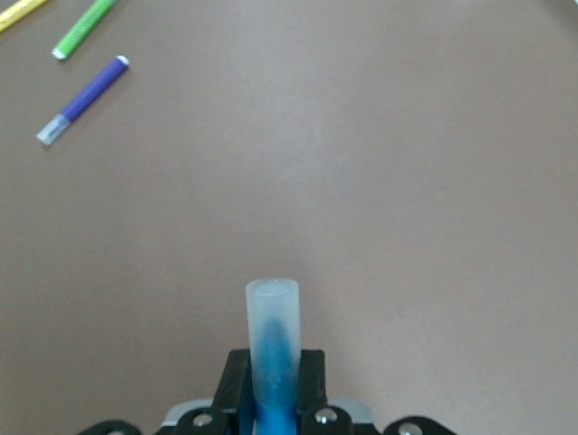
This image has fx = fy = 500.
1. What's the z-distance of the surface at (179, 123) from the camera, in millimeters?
540 millimeters
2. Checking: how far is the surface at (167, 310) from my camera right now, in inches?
18.0 inches
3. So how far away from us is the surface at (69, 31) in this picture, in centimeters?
62.8 centimeters
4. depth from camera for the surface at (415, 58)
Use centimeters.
52.1 centimeters
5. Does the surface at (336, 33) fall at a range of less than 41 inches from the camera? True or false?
true
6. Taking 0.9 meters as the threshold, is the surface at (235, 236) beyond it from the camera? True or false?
false
